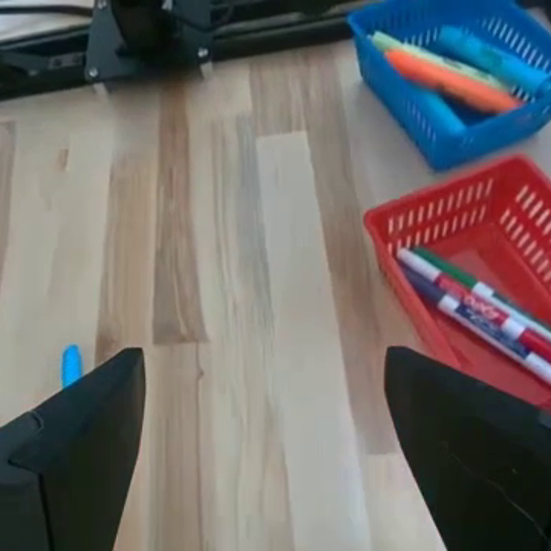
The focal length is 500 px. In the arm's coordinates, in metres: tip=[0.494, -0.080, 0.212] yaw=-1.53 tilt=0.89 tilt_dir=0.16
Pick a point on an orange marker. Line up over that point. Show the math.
Orange marker: at (421, 71)
Where the gripper would land: (287, 491)
Offset right in the picture ≈ 0.125 m
Offset up in the picture ≈ 0.298 m
Picture right, in the arm's axes = (cos(yaw), sin(yaw)) = (cos(-1.53), sin(-1.53)) = (0.041, -0.999)
Picture up, in the arm's axes = (-sin(yaw), cos(yaw)) = (0.999, 0.041)
Move = offset right * picture right + offset up * picture up = 0.125 * (0.041, -0.999) + 0.298 * (0.999, 0.041) = (0.303, -0.113) m
Target = tip + move = (0.494, -0.080) + (0.303, -0.113) = (0.797, -0.193) m
Distance to move = sqrt(0.303^2 + (-0.113)^2) = 0.323 m
Lined up to begin with (within 0.02 m)? 0.323 >= 0.02, so no
